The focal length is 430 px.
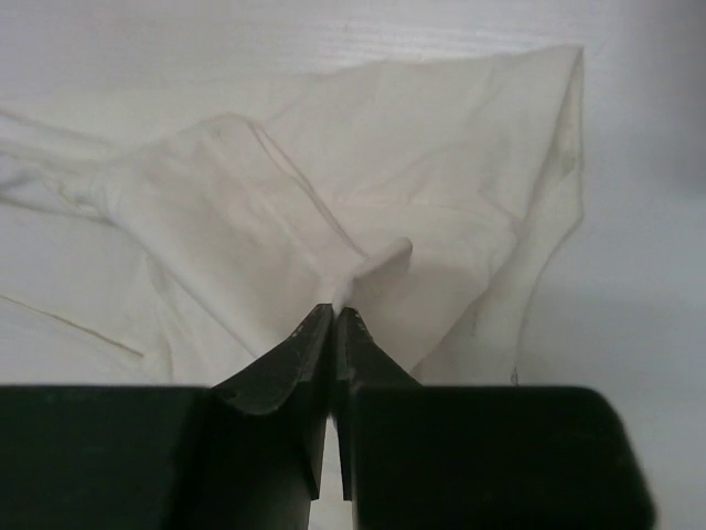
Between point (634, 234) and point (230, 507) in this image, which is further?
point (634, 234)

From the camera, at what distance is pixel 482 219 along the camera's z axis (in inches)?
9.32

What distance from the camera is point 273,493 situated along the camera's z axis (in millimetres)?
67

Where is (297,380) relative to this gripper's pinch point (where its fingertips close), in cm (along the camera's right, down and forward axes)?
(-0.5, 0.5, -6.4)

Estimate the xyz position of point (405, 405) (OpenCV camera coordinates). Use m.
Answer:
(0.004, 0.011, 0.036)

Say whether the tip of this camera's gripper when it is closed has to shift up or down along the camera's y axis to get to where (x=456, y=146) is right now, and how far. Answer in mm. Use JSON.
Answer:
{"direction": "up", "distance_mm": 85}

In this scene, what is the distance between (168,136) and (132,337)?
0.479ft

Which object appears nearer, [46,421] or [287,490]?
[46,421]

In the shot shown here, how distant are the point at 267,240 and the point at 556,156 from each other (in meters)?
0.17

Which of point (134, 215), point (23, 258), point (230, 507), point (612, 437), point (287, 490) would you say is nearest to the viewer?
point (612, 437)

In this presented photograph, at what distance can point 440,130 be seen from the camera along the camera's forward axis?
23.5 cm

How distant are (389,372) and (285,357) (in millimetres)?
25

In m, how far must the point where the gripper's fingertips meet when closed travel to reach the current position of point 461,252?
0.12

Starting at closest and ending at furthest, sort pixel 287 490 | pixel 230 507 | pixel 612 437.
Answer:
pixel 612 437
pixel 230 507
pixel 287 490

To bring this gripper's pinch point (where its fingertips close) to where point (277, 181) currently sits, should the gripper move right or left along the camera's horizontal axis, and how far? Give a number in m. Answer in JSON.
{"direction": "left", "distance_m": 0.040}

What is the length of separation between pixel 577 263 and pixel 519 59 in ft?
0.36

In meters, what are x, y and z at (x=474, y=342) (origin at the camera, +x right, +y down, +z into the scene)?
(0.070, 0.041, 0.250)

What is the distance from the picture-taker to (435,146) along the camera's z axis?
23.7 centimetres

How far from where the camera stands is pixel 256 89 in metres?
0.26

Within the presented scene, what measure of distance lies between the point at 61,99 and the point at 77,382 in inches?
8.27

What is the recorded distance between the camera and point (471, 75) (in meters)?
0.23

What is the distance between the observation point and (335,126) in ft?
0.82

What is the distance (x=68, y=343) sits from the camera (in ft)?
1.08

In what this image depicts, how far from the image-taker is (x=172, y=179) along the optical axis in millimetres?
271

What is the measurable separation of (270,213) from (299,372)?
186mm

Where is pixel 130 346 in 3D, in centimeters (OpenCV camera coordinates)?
(-16.4, 5.5, 31.6)

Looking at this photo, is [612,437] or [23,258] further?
[23,258]
